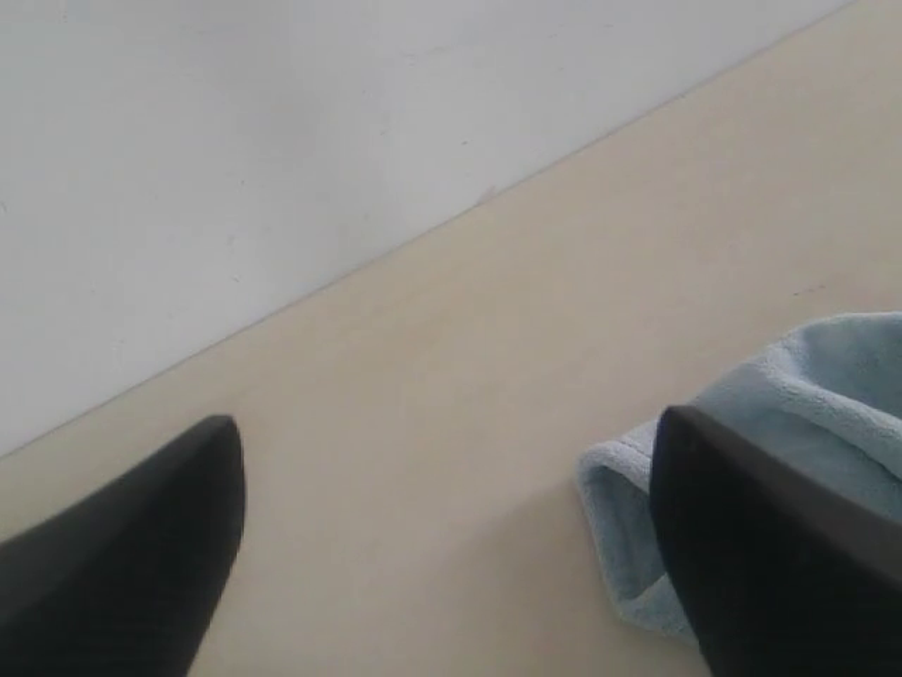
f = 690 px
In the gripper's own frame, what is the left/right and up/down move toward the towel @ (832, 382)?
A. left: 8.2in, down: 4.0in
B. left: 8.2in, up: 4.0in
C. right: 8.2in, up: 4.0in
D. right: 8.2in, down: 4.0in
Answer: D
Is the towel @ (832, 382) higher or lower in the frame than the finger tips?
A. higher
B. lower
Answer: A
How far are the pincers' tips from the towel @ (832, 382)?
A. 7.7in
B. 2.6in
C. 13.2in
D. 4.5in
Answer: C
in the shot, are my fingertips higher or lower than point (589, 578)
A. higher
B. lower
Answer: A
